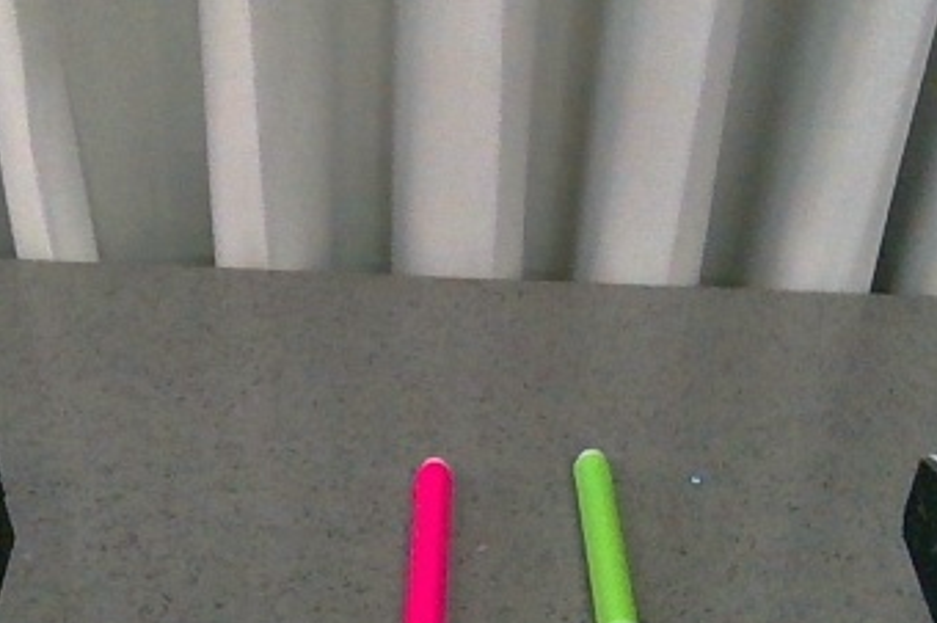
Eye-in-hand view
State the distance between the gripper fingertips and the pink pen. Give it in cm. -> 35.9
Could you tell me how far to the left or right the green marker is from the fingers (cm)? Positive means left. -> -9.5
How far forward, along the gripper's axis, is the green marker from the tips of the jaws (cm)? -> 25.4
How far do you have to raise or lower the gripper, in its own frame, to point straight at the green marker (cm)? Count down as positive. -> +26.2
